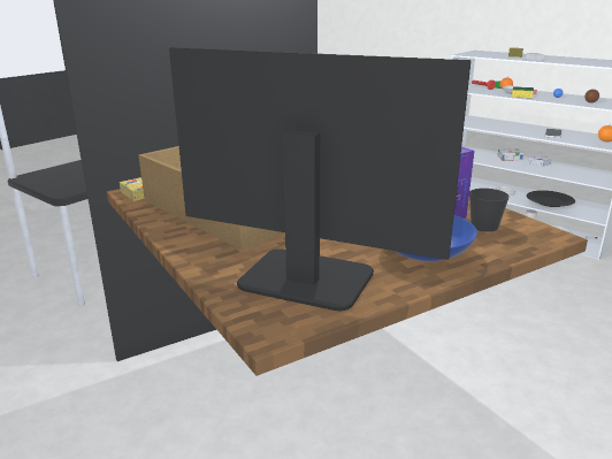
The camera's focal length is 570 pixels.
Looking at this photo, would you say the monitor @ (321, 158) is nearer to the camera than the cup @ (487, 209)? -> Yes
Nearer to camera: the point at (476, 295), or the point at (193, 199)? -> The point at (193, 199)
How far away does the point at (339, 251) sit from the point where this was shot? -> 115.9cm
